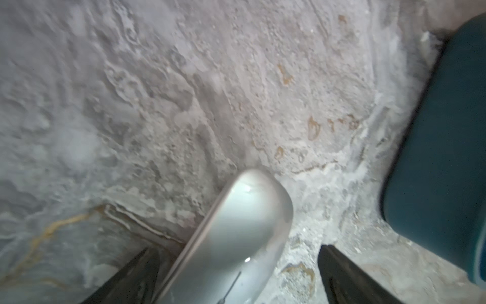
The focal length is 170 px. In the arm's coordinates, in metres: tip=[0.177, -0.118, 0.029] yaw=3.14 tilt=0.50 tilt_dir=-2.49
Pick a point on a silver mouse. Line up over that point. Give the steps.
Silver mouse: at (236, 231)
Going straight down, the gripper lands at: (238, 249)
Gap right in the picture ≈ -0.001 m
Gap up in the picture ≈ 0.010 m
Picture right, in the arm's axes = (cos(yaw), sin(yaw)) = (cos(3.14), sin(3.14)) = (-1.000, 0.002)
Picture up, in the arm's axes = (-sin(yaw), cos(yaw)) = (-0.002, -1.000)
Move = gap right × picture right + gap up × picture up = -0.001 × (-1.000, 0.002) + 0.010 × (-0.002, -1.000) = (0.001, -0.010) m
New position = tip + move = (0.177, -0.118) + (0.001, -0.010) = (0.178, -0.128) m
Distance to move = √(0.001² + (-0.010)²) = 0.010 m
Lined up to begin with (within 0.02 m)? 0.010 < 0.02, so yes
